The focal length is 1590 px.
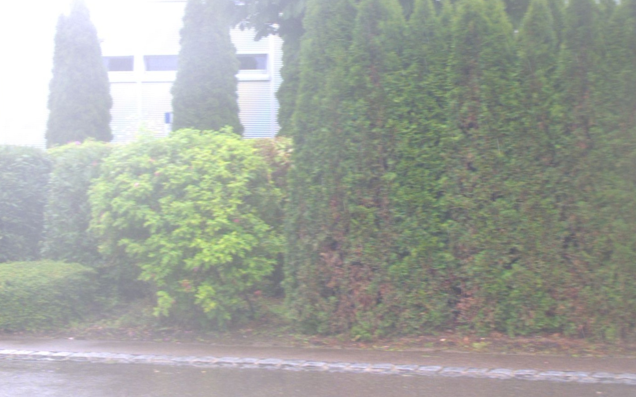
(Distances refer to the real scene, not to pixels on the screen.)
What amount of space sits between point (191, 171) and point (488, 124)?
261 cm

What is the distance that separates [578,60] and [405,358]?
8.74 feet

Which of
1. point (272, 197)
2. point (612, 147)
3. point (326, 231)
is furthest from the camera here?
point (272, 197)

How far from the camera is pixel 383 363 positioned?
12220 millimetres

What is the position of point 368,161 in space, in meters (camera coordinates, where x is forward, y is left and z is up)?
(12.80, -0.41, 0.30)

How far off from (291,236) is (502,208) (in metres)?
3.32

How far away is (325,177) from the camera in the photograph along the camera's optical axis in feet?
42.5

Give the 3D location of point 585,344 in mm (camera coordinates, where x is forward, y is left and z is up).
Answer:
(12362, -2060, -1122)

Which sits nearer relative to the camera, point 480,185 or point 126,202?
point 480,185

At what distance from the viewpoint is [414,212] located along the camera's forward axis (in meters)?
12.7

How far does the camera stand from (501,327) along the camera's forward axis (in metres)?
12.6

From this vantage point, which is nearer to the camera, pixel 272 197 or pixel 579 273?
pixel 579 273

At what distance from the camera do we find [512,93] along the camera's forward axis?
12469 mm

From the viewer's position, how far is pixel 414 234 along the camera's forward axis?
12737mm

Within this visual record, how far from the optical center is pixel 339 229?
12.9 metres

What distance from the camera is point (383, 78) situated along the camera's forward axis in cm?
1279

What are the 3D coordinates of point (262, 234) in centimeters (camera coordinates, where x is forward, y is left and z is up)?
(1342, 46, -30)

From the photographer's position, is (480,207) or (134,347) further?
(134,347)

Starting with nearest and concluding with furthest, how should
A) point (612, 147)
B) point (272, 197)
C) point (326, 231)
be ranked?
point (612, 147) → point (326, 231) → point (272, 197)

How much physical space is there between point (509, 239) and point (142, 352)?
3.07m

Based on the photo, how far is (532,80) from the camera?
40.7 ft

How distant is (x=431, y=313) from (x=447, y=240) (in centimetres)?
60

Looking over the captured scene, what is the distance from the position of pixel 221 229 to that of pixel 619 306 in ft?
10.9
